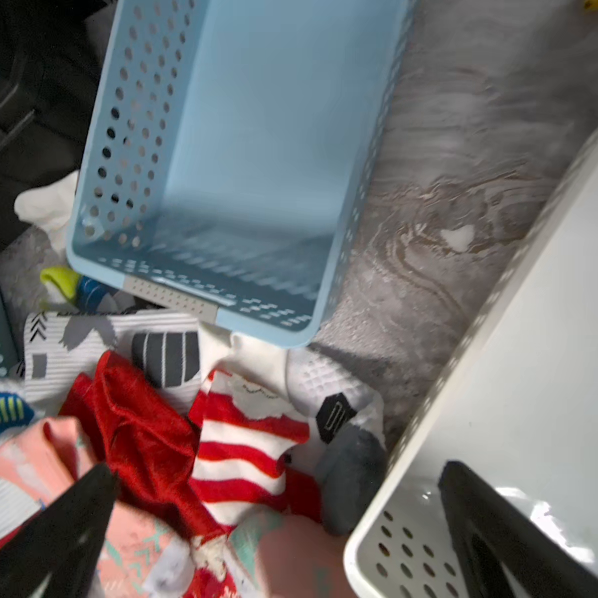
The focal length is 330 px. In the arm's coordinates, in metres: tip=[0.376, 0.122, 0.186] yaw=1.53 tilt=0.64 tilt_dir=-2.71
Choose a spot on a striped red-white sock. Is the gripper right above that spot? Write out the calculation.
Striped red-white sock: pixel (251, 424)
Spot straight below the gripper: (353, 390)
Gap right in the picture ≈ -0.069 m
Gap up in the picture ≈ -0.023 m
Picture right, in the arm's axes = (cos(yaw), sin(yaw)) = (cos(1.53), sin(1.53)) = (0.041, 0.999)
Picture up, in the arm's axes = (-sin(yaw), cos(yaw)) = (-0.999, 0.041)
Move = gap right × picture right + gap up × picture up = -0.069 × (0.041, 0.999) + (-0.023) × (-0.999, 0.041) = (0.020, -0.070) m
Target = tip + move = (0.376, 0.122) + (0.020, -0.070) = (0.396, 0.052) m
Distance to move = √(0.020² + (-0.070)²) = 0.073 m
Lined up (within 0.02 m)? 0.073 ≥ 0.02, so no
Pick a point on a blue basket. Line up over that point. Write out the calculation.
Blue basket: pixel (244, 94)
Spot straight below the gripper: (353, 390)
Gap right in the picture ≈ -0.095 m
Gap up in the picture ≈ 0.236 m
Picture right, in the arm's axes = (cos(yaw), sin(yaw)) = (cos(1.53), sin(1.53)) = (0.041, 0.999)
Picture up, in the arm's axes = (-sin(yaw), cos(yaw)) = (-0.999, 0.041)
Move = gap right × picture right + gap up × picture up = -0.095 × (0.041, 0.999) + 0.236 × (-0.999, 0.041) = (-0.240, -0.085) m
Target = tip + move = (0.376, 0.122) + (-0.240, -0.085) = (0.136, 0.037) m
Distance to move = √((-0.240)² + (-0.085)²) = 0.255 m
Lined up before moving (within 0.02 m)? 0.255 ≥ 0.02, so no
